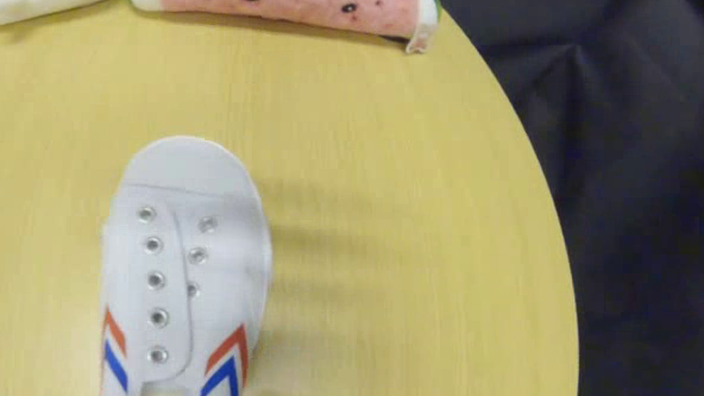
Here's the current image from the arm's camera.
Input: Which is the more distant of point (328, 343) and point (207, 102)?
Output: Point (207, 102)
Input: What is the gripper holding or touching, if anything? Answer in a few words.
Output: Nothing that can be seen
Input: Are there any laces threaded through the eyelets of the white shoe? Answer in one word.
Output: No
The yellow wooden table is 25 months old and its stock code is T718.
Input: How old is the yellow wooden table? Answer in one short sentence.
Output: The table is 25 months old.
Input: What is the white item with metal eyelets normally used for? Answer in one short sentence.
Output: It is worn on the foot to protect it when walking.
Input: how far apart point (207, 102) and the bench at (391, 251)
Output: 17.4 cm
